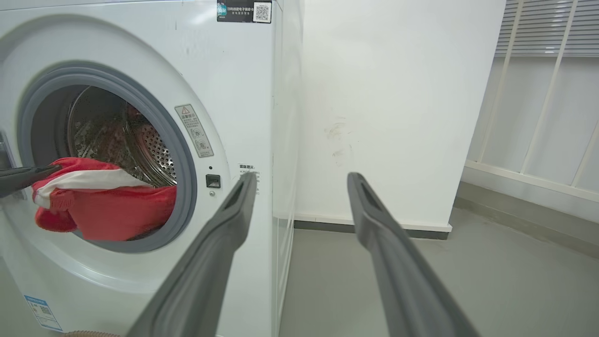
<question>Which one is deeper in the image, the white wall seen at (383, 117) or the spot at (242, 221)?</question>
<answer>white wall seen at (383, 117)</answer>
<question>In this picture, how far from the camera is the spot at (407, 62)? (in inches) Roughly is fine. Number only.</question>
<answer>32</answer>
<question>Is it the case that the slatted panel seen at (543, 28) is closer to the camera than the spot at (151, 226)? Answer yes or no.</question>
<answer>No.</answer>
<question>What's the distance to the spot at (351, 261) from the camera position? (in inches) Roughly is fine. Number only.</question>
<answer>35</answer>
<question>camera to the spot at (214, 275) distance pls
(in inches) Roughly is fine. Number only.</question>
<answer>3</answer>
<question>How far into the scene is the spot at (545, 259), counting from the camera? (in inches) Roughly is fine. Number only.</question>
<answer>36</answer>
